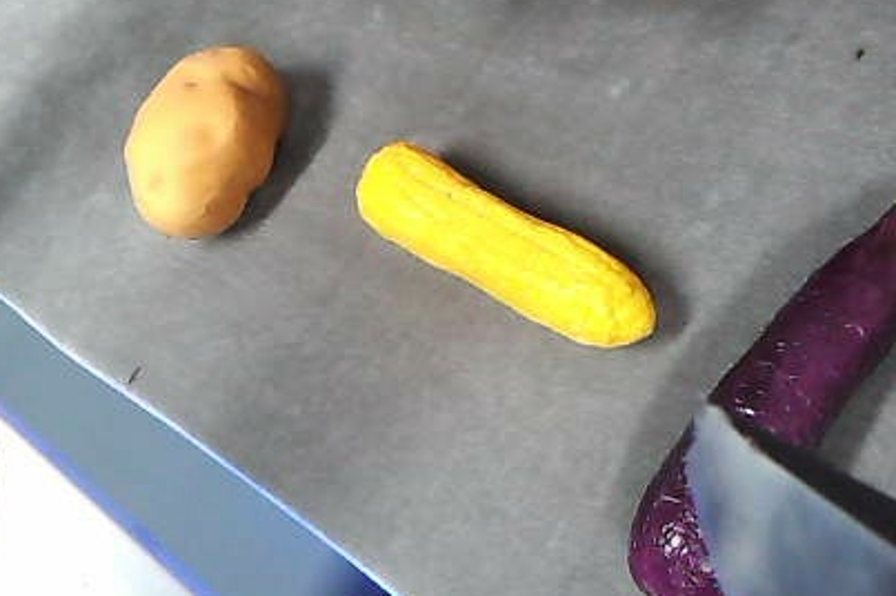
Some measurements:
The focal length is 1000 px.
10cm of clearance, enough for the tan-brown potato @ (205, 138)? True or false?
True.

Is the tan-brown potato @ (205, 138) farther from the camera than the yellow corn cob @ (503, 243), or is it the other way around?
Looks like the tan-brown potato.

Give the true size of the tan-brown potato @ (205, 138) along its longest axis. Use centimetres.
Roughly 9.2cm.

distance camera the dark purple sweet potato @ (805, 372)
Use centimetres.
Looks like 29.9cm.

